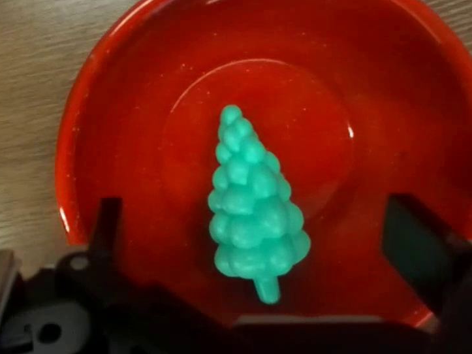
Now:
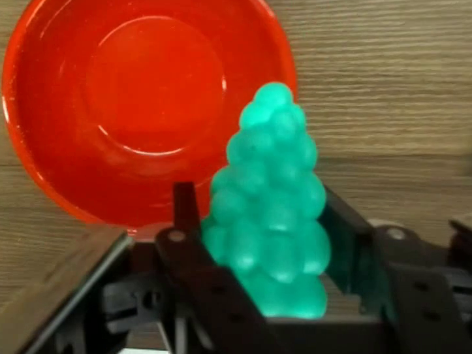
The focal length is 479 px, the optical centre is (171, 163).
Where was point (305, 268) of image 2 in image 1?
moved
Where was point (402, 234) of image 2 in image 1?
on the gripper
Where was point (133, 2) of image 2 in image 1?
[175, 67]
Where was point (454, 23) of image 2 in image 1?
out of view
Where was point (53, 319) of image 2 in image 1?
on the gripper
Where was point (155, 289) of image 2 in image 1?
on the gripper
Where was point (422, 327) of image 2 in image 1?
on the gripper
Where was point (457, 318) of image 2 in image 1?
on the gripper
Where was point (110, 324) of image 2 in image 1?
on the gripper
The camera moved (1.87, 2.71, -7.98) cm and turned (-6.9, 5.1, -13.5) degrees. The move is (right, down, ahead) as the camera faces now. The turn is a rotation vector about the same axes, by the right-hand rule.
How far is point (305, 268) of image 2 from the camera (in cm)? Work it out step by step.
Same point in image 1: it moved, so can't triangulate
Depth: about 14.0 cm
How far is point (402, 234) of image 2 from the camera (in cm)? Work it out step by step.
Same point in image 1: it moves with the camera, so can't triangulate
Depth: about 12.8 cm
